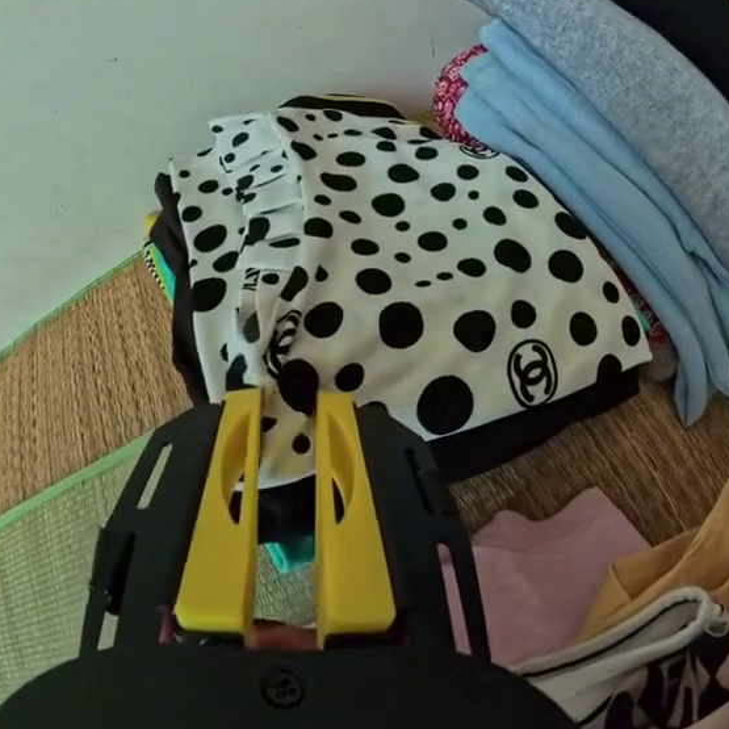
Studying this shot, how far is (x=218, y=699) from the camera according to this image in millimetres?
35

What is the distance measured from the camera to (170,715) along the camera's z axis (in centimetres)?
3.1

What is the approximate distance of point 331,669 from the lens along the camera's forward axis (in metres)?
0.043

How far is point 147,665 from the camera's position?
0.119 ft

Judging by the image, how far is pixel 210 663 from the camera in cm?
3.9

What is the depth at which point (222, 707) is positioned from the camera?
3.4cm

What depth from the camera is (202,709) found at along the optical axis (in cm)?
3.3

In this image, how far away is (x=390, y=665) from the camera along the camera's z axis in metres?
0.045
